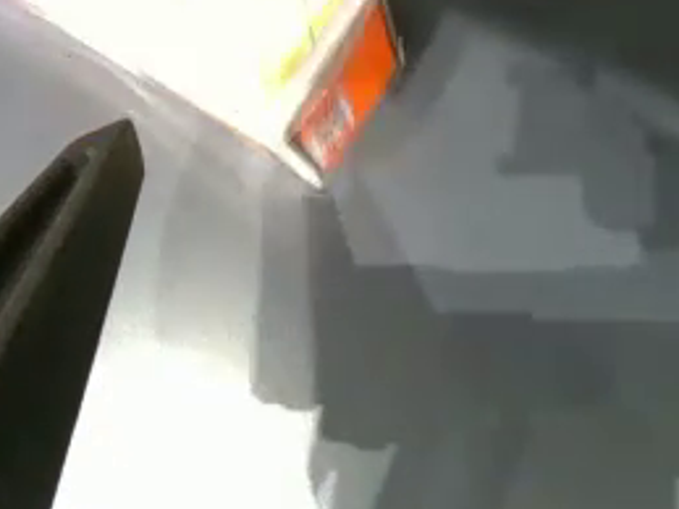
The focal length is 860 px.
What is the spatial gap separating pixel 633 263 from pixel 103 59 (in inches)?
5.08

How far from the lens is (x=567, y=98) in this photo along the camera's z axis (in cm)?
18.8

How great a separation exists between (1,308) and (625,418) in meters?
0.13

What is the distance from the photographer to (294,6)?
14.7 centimetres

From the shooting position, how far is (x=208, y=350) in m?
0.19

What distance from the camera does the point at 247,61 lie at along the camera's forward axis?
148mm

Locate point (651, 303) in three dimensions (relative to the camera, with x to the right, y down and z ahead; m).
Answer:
(0.065, 0.010, 0.180)

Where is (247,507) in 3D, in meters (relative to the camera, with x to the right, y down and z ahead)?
(-0.019, 0.052, 0.185)

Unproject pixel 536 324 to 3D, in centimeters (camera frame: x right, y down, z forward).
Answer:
(4.1, 1.4, 18.2)

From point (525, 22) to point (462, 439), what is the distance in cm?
9.2

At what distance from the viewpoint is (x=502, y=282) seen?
184 mm

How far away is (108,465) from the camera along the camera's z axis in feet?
0.63

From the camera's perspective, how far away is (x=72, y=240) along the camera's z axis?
4.05 inches

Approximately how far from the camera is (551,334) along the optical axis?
0.595ft

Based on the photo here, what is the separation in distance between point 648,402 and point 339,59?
0.309 feet

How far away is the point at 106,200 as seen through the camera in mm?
114

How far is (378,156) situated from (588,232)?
48mm

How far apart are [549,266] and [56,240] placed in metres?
0.11
